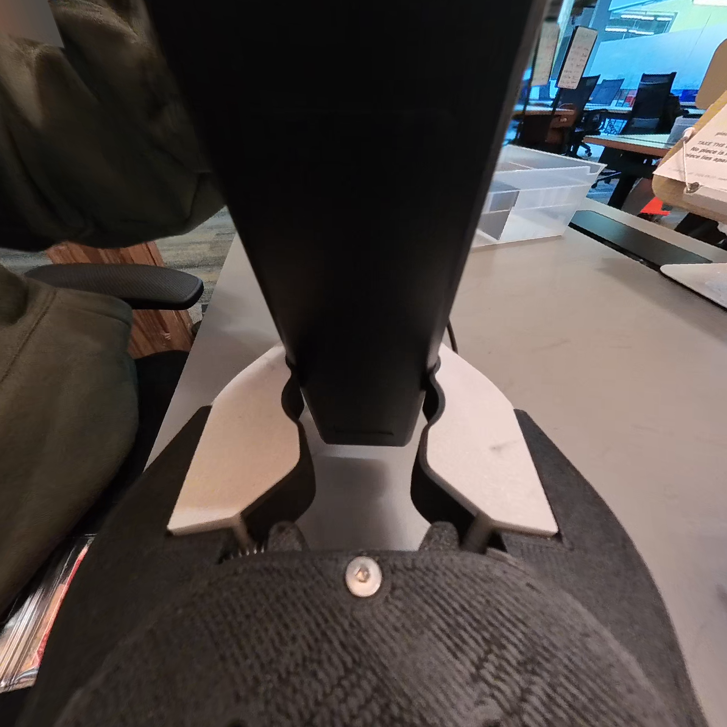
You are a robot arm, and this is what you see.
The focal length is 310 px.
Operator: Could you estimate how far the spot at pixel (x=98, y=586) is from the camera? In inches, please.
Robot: 2.0
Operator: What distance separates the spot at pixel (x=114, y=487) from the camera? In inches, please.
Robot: 9.0
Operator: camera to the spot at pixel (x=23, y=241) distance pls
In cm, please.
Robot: 25.9
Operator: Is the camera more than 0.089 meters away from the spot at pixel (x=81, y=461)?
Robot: Yes.
